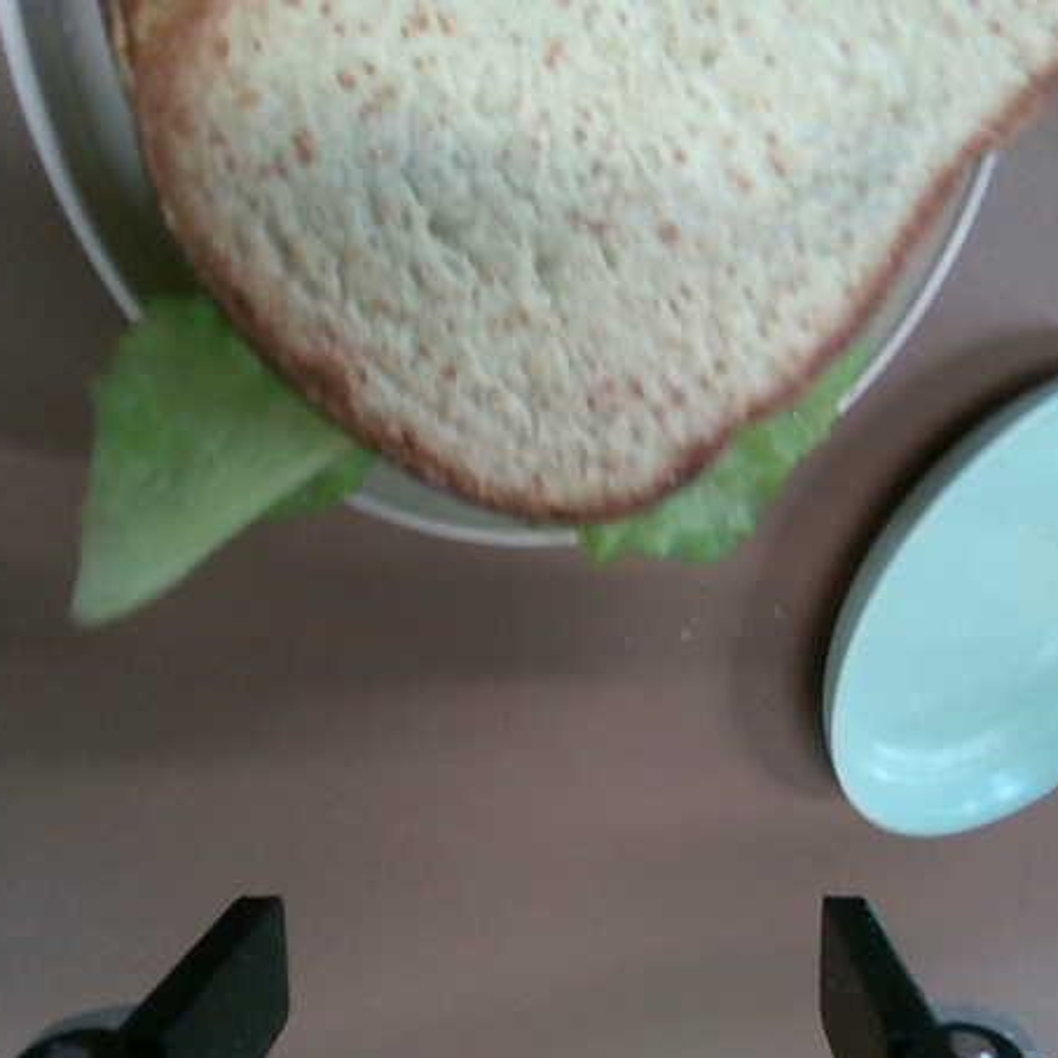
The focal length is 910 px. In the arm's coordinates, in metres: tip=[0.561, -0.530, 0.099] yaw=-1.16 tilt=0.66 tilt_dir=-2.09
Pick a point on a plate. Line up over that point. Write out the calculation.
Plate: pixel (59, 118)
Spot straight below the gripper: (410, 609)
Gap right in the picture ≈ -0.043 m
Gap up in the picture ≈ 0.124 m
Picture right, in the arm's axes = (cos(yaw), sin(yaw)) = (cos(-1.16), sin(-1.16)) = (0.399, -0.917)
Picture up, in the arm's axes = (-sin(yaw), cos(yaw)) = (0.917, 0.399)
Move = gap right · picture right + gap up · picture up = -0.043 · (0.399, -0.917) + 0.124 · (0.917, 0.399) = (0.097, 0.089) m
Goal = tip + move = (0.561, -0.530) + (0.097, 0.089) = (0.658, -0.441) m
Distance to move = √(0.097² + 0.089²) = 0.132 m
Lined up before moving (within 0.02 m)? 0.132 ≥ 0.02, so no
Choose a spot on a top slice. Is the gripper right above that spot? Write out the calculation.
Top slice: pixel (560, 211)
Spot straight below the gripper: (410, 609)
Gap right in the picture ≈ 0.020 m
Gap up in the picture ≈ 0.113 m
Picture right, in the arm's axes = (cos(yaw), sin(yaw)) = (cos(-1.16), sin(-1.16)) = (0.399, -0.917)
Picture up, in the arm's axes = (-sin(yaw), cos(yaw)) = (0.917, 0.399)
Move = gap right · picture right + gap up · picture up = 0.020 · (0.399, -0.917) + 0.113 · (0.917, 0.399) = (0.112, 0.027) m
Goal = tip + move = (0.561, -0.530) + (0.112, 0.027) = (0.673, -0.503) m
Distance to move = √(0.112² + 0.027²) = 0.115 m
Lined up (within 0.02 m)? 0.115 ≥ 0.02, so no
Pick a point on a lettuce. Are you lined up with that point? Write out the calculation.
Lettuce: pixel (174, 457)
Spot straight below the gripper: (410, 609)
Gap right in the picture ≈ -0.039 m
Gap up in the picture ≈ 0.083 m
Picture right, in the arm's axes = (cos(yaw), sin(yaw)) = (cos(-1.16), sin(-1.16)) = (0.399, -0.917)
Picture up, in the arm's axes = (-sin(yaw), cos(yaw)) = (0.917, 0.399)
Move = gap right · picture right + gap up · picture up = -0.039 · (0.399, -0.917) + 0.083 · (0.917, 0.399) = (0.061, 0.069) m
Goal = tip + move = (0.561, -0.530) + (0.061, 0.069) = (0.622, -0.461) m
Distance to move = √(0.061² + 0.069²) = 0.092 m
Lined up (within 0.02 m)? 0.092 ≥ 0.02, so no
